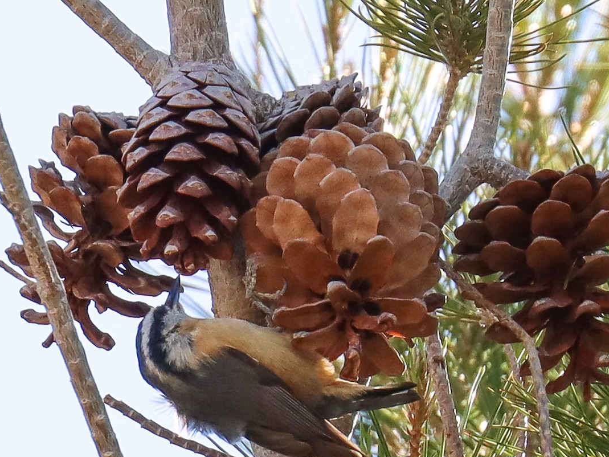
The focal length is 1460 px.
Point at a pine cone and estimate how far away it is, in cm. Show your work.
Location: (348, 245)
Endpoints: (335, 126), (366, 374)
Size in the image = √((366 − 335)² + (374 − 126)²) = 250 px
True size ≈ 8.2 cm
Depth = focal length × true size / size in the image = 1460 × 8.2 / 250 = 47.9 cm
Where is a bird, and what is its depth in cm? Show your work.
Location: (254, 383)
Endpoints: (138, 338), (417, 400)
Size in the image = √((417 − 138)² + (400 − 338)²) = 286 px
True size ≈ 11.5 cm
Depth = focal length × true size / size in the image = 1460 × 11.5 / 286 = 58.7 cm
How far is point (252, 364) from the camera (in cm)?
58.4
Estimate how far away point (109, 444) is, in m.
0.46
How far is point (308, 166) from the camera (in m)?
0.48
